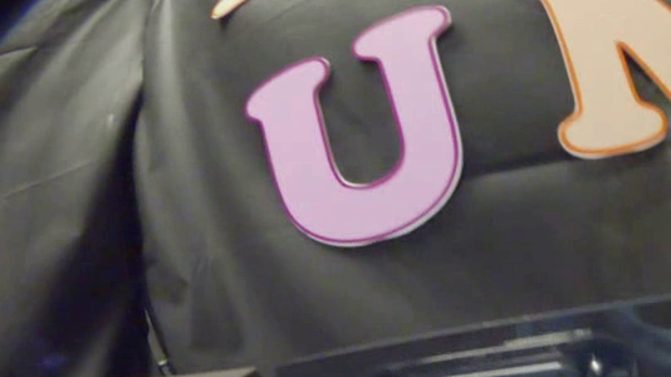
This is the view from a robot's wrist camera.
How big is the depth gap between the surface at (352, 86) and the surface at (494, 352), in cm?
28.3 centimetres

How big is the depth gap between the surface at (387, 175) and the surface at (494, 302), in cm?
7.8 centimetres

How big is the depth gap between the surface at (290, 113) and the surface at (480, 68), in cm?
13.4 centimetres

